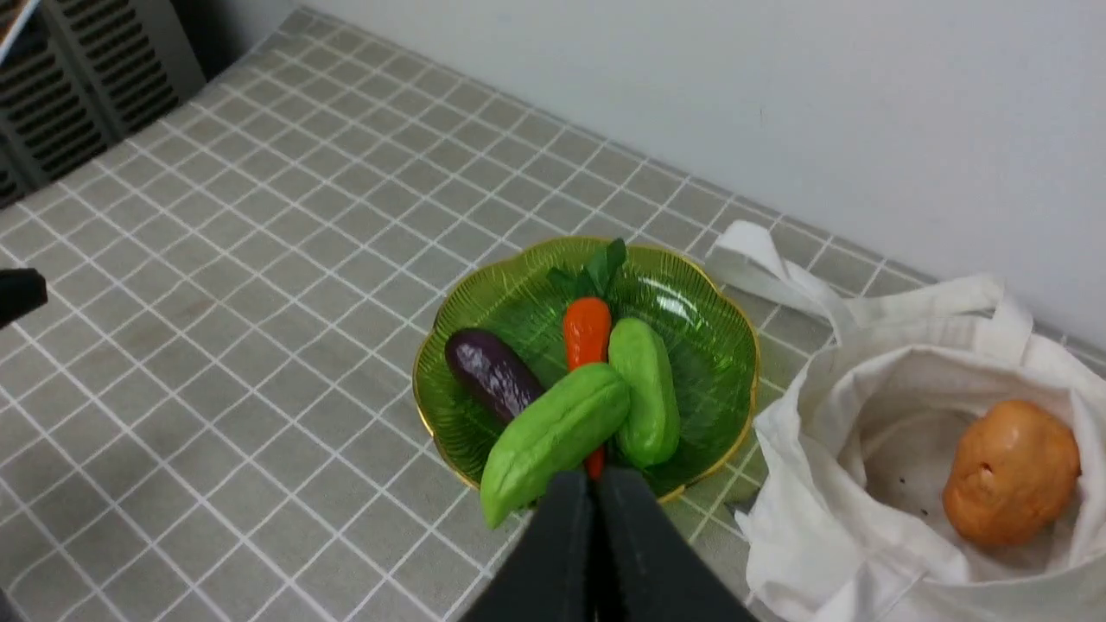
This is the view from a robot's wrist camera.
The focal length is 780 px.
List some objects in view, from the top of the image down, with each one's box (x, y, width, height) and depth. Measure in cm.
white cloth bag: [707, 222, 399, 400]; 44.7 cm
green bowl: [413, 237, 347, 264]; 60.4 cm
orange toy carrot: [550, 238, 76, 241]; 59.4 cm
green plush vegetable: [608, 318, 72, 150]; 52.2 cm
green plush vegetable: [480, 363, 151, 166]; 48.5 cm
orange brown round toy: [943, 400, 137, 149]; 44.9 cm

